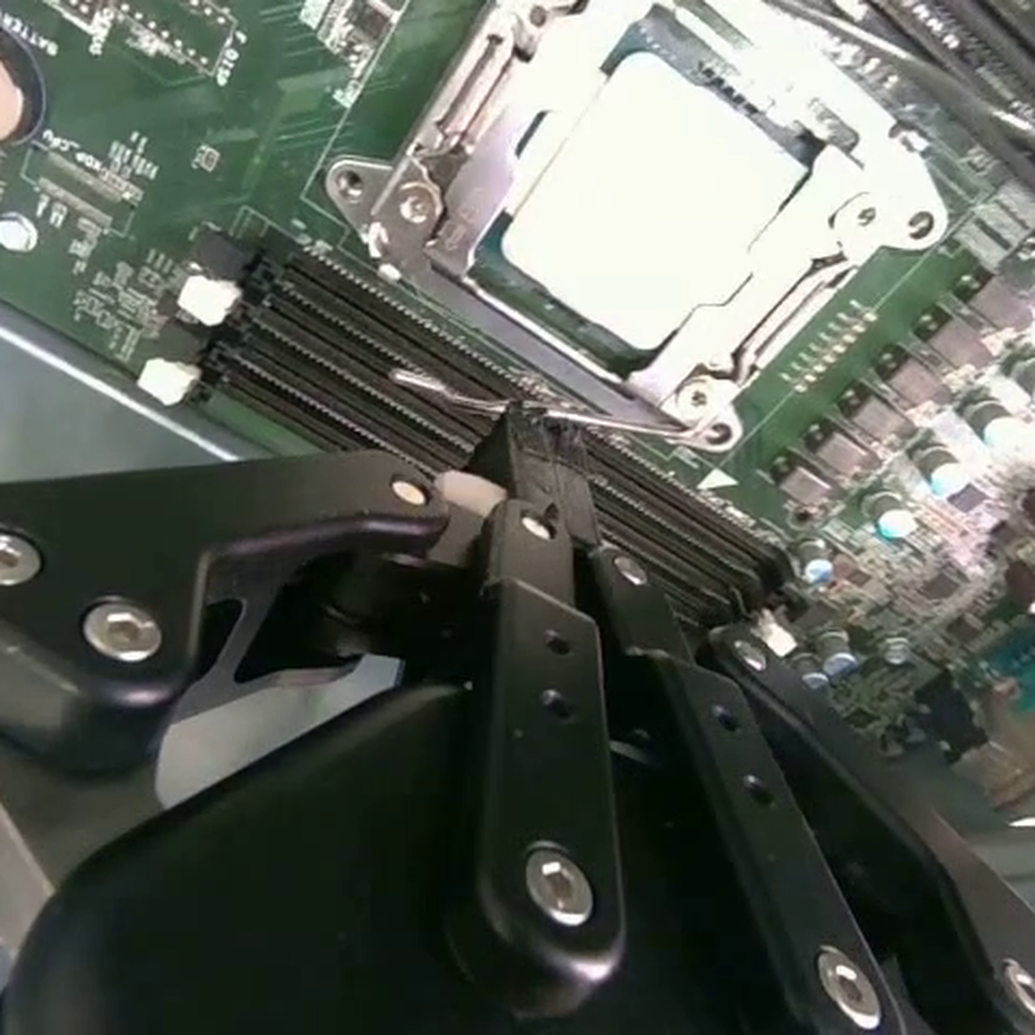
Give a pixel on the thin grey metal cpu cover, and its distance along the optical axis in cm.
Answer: x=863, y=214, 15.8 centimetres
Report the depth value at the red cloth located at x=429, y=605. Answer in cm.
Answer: Red cloth not visible.
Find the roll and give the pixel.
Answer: Not in the image.
